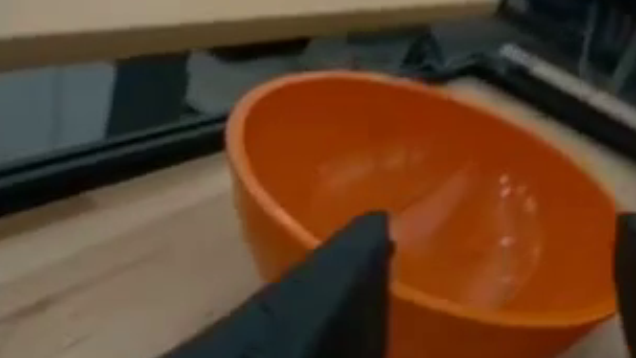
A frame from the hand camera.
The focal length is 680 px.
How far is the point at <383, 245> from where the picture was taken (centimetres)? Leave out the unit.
9
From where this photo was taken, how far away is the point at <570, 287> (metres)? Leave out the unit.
0.34
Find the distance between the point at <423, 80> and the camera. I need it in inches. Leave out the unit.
28
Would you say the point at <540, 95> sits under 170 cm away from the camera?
Yes
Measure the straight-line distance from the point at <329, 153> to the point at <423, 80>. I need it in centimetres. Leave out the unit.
33
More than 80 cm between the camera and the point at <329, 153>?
No
